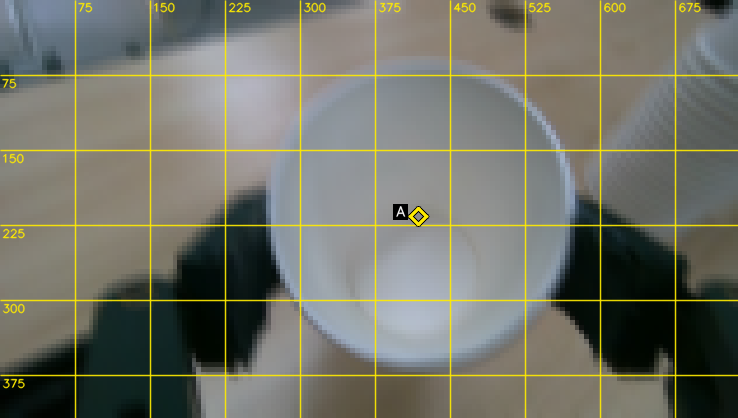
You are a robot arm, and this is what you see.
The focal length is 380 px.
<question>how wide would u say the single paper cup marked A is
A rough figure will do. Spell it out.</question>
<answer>Seven centimetres</answer>
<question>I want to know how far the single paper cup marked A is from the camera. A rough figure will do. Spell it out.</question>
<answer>Fifteen centimetres</answer>
